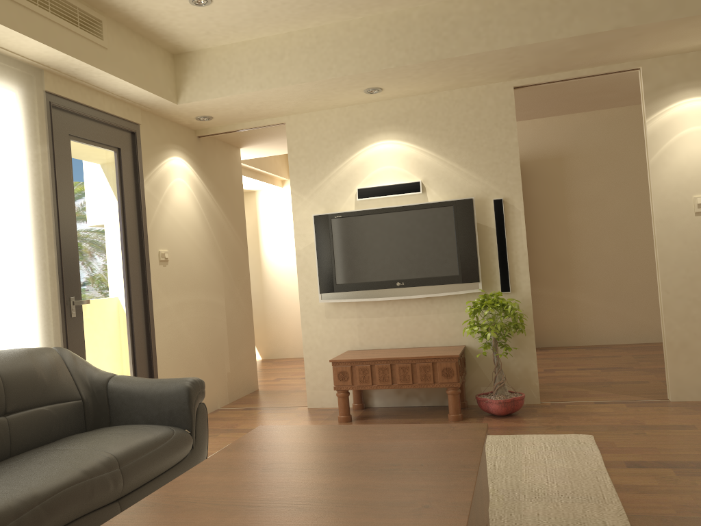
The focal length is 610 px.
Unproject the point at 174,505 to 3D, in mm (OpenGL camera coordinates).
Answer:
(-541, -748, -1871)

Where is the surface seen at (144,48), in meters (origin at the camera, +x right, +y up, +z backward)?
(-1.51, 1.57, -4.44)

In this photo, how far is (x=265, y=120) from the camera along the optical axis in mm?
5467

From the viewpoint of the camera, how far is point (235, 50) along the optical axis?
4.68 meters

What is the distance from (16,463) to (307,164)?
11.3ft

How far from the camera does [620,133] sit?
302 inches

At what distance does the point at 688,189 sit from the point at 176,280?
4.11 meters

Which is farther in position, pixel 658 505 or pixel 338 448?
pixel 658 505

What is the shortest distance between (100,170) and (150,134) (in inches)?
27.3

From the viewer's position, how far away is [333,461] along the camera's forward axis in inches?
86.0

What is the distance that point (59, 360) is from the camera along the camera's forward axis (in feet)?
10.9

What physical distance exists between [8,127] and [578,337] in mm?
6748

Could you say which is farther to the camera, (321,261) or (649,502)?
(321,261)

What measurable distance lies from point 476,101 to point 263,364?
4931mm

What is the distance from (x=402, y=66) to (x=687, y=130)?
86.7 inches

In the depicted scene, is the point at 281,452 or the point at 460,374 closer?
the point at 281,452

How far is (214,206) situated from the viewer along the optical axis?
19.4ft

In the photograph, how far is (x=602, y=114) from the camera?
25.3 feet

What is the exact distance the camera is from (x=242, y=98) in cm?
479

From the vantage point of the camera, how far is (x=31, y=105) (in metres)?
3.72

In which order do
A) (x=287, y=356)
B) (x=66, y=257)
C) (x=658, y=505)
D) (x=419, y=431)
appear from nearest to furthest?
(x=419, y=431)
(x=658, y=505)
(x=66, y=257)
(x=287, y=356)

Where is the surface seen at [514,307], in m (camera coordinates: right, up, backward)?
(1.22, -0.33, -4.52)

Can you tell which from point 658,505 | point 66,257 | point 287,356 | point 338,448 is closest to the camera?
point 338,448
